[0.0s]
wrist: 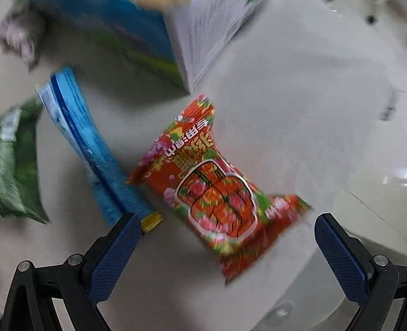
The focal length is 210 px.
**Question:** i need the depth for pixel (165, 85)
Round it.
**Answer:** 23 centimeters.

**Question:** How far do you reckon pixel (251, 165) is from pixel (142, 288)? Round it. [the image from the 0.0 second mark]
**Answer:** 22 centimeters.

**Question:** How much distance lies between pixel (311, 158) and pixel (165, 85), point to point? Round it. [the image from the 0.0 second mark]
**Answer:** 20 centimeters.

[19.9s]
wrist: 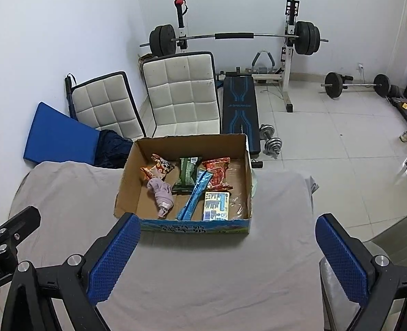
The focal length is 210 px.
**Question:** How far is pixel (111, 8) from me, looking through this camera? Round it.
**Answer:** 156 centimeters.

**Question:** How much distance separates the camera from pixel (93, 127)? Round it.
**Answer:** 145 centimeters.

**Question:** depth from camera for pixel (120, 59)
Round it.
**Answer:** 193 centimeters.

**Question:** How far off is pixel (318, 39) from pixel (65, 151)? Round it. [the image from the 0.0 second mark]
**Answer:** 39 centimeters.

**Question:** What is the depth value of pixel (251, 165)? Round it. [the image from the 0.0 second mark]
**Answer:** 24 centimeters.

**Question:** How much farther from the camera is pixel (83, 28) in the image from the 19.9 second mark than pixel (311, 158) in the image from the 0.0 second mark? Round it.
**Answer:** 102 centimeters.

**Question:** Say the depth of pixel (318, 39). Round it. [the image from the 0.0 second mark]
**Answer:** 24 centimeters.

